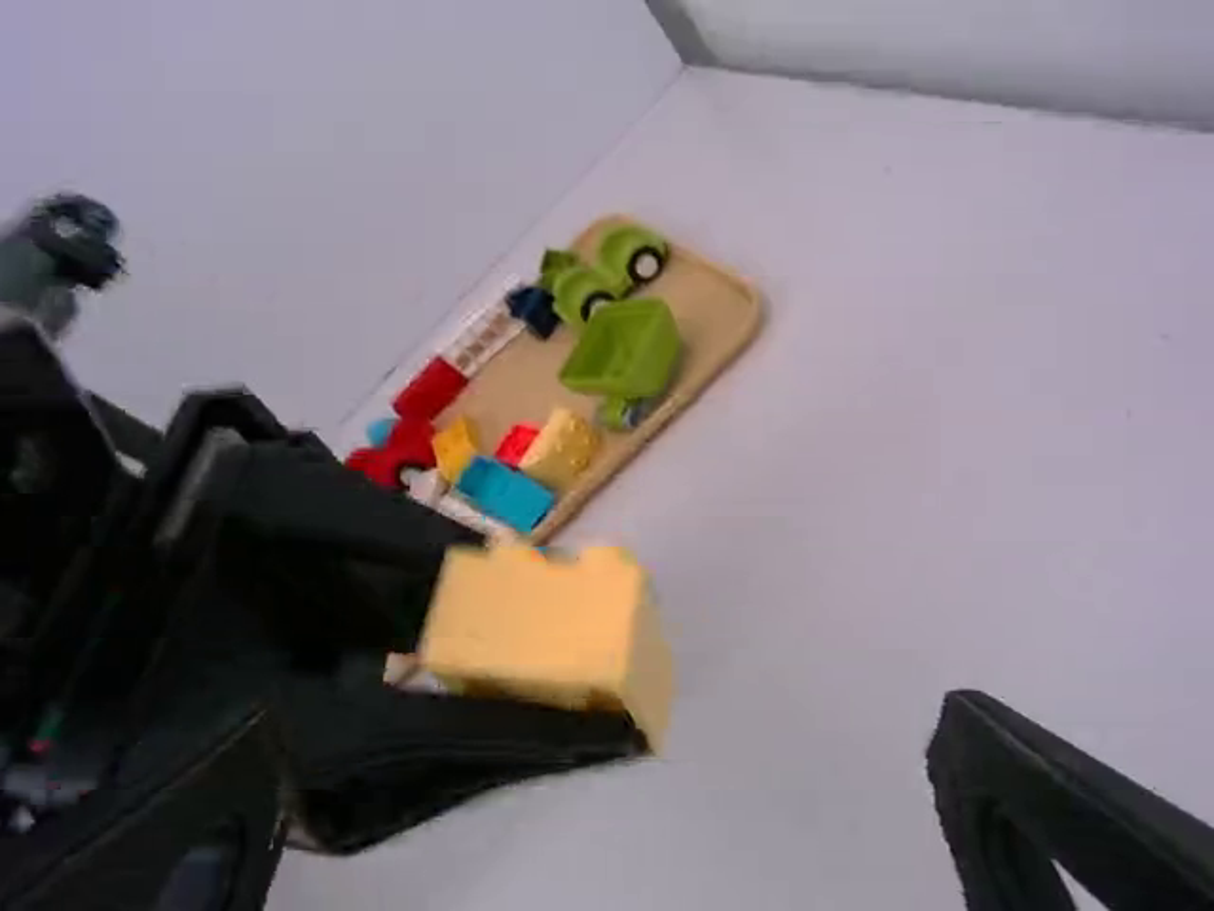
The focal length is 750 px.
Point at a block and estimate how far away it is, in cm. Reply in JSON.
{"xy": [562, 450], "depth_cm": 47.3}
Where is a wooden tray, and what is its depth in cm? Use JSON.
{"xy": [516, 388], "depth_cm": 60.5}
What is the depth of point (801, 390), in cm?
41.5
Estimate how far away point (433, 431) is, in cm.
62.7
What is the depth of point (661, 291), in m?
0.552
